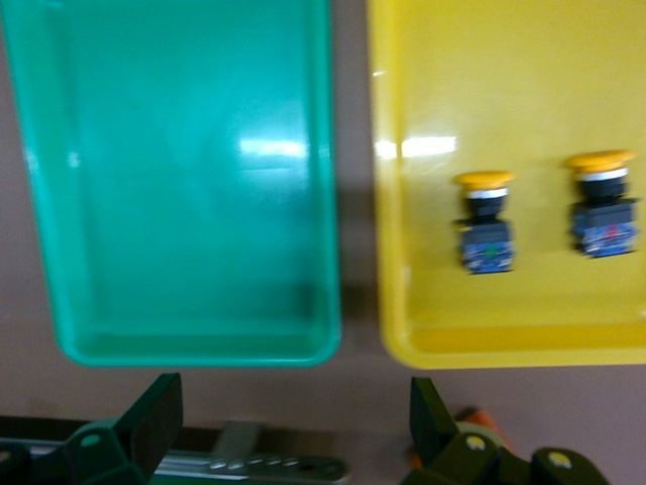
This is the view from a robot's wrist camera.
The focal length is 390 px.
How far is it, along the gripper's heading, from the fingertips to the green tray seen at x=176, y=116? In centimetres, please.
Looks like 18.3 cm.
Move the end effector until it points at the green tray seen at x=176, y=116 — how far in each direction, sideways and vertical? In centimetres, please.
That's 11.3 cm left and 14.7 cm up.
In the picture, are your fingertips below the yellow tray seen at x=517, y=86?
Yes.
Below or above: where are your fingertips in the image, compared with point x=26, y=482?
The fingertips appear above point x=26, y=482 in the image.
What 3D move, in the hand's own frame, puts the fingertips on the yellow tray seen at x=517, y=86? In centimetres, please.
Approximately 16.3 cm right, 16.6 cm up and 15.9 cm forward.
